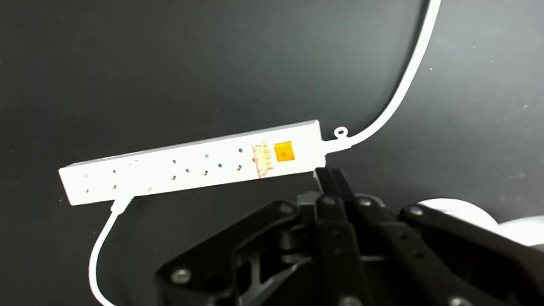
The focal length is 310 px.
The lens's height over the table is 357 mm.
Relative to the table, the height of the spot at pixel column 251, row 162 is 23 mm.
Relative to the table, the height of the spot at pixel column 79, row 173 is 29 mm.
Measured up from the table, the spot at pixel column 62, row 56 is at 0 mm.
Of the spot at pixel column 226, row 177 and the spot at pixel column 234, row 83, the spot at pixel column 234, row 83 is lower.
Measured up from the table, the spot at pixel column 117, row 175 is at 31 mm.
